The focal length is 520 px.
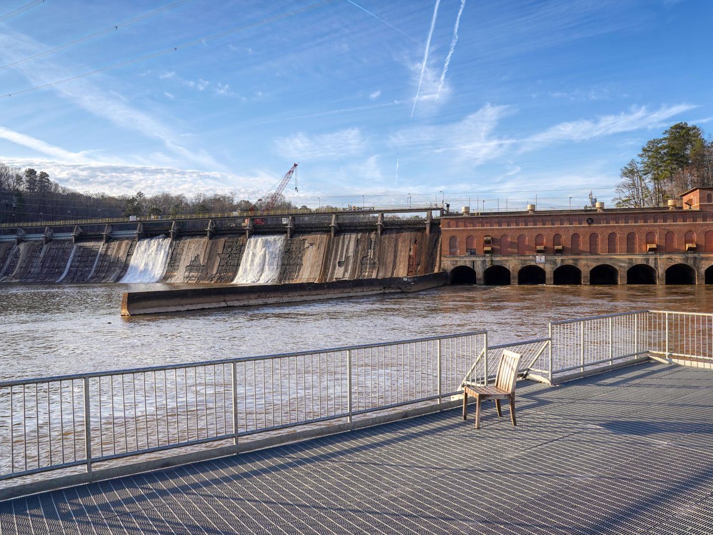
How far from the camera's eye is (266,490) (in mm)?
5413

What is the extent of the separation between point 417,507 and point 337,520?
31.8 inches

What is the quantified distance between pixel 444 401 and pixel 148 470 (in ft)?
15.5

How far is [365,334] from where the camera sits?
2250 centimetres

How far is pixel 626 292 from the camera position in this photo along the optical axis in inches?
1671

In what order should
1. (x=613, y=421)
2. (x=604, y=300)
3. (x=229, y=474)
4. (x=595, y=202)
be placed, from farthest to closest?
(x=595, y=202)
(x=604, y=300)
(x=613, y=421)
(x=229, y=474)

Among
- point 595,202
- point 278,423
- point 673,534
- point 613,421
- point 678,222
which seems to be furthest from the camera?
point 595,202

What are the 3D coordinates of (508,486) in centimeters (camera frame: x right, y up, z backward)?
(157, -226, -539)

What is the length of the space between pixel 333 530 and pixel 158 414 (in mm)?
7396

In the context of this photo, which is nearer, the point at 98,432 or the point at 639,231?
the point at 98,432

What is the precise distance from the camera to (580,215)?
174ft

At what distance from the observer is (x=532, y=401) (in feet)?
28.7

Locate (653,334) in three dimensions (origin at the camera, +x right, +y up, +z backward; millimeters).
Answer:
(12037, -2717, -21027)

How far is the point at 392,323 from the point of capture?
2594 centimetres

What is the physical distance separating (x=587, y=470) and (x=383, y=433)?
264 centimetres

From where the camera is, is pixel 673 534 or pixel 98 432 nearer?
pixel 673 534

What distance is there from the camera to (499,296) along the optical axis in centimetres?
4083

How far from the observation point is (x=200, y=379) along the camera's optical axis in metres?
14.2

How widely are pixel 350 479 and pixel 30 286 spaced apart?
6864 centimetres

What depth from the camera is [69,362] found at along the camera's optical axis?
1723cm

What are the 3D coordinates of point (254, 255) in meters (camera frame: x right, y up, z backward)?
(-11.85, 1.38, -61.20)

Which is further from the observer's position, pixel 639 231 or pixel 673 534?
pixel 639 231

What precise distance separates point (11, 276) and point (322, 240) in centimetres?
4650
